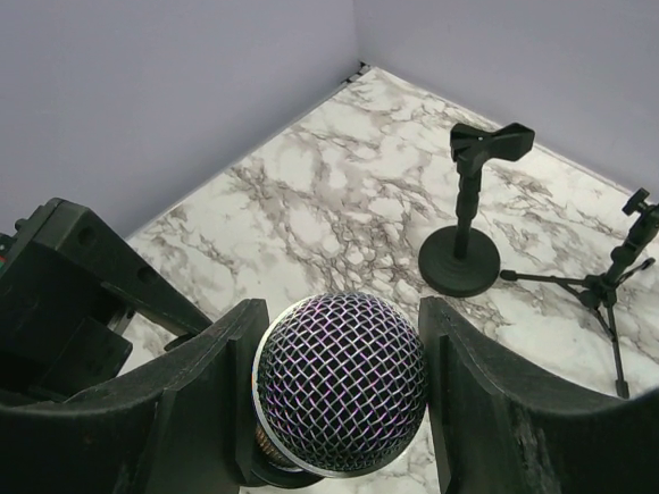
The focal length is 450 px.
Q: If the camera may only move in a straight line, which of the tripod at (599, 292) or the microphone at (339, 370) is the shorter trip to bump?
A: the microphone
Q: If this shot were displayed mirrored, like a selfie preview, is the microphone at (339, 370) on the left or right of the tripod at (599, 292)?
A: right
Q: Sweeping across the picture rightward, which of the tripod at (599, 292) or the microphone at (339, 370) gets touched first?
A: the microphone
Q: Would the microphone at (339, 370) need a longer hook than the tripod at (599, 292) to pull it in to the camera?
A: no
Q: If the camera pans steadily, which direction, right or left, makes the black round-base stand at (469, 275) drop out of view soonest?
A: left
